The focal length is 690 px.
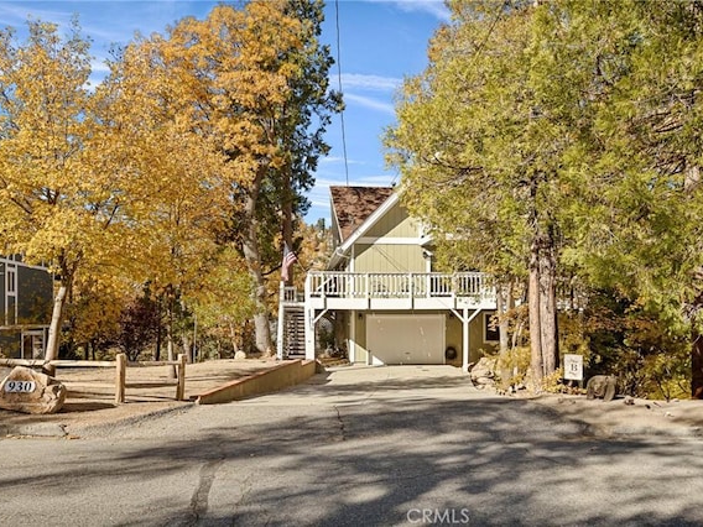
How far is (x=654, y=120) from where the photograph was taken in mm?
9961

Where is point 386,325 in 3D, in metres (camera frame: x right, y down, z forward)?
(1.46, 2.58, 28.41)

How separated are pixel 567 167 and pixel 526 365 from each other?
18.5ft

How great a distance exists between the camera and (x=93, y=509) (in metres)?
5.62

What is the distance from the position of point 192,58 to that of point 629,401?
21767 mm

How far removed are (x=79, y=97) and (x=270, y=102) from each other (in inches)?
613

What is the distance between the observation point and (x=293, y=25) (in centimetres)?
2807

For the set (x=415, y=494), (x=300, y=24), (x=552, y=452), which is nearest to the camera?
(x=415, y=494)

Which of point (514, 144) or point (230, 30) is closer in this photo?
point (514, 144)

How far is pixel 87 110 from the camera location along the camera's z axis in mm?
12552

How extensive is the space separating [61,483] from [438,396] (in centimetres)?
941

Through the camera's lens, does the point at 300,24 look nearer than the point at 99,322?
No

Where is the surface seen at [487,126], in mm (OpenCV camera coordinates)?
(2336, -2357, 11831)

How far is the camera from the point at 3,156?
11223 millimetres

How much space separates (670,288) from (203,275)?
35.2ft

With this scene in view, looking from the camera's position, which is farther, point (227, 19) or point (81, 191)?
point (227, 19)

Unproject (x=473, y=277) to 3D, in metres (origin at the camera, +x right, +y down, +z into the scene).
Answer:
(4.59, 0.54, 25.87)

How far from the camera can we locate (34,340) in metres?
27.7

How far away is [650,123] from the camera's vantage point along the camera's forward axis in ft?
32.7

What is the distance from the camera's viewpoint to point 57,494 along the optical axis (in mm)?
6055

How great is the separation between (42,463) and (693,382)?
11097mm

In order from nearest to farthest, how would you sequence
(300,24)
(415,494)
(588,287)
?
1. (415,494)
2. (588,287)
3. (300,24)

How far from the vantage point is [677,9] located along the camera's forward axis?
9.82 m
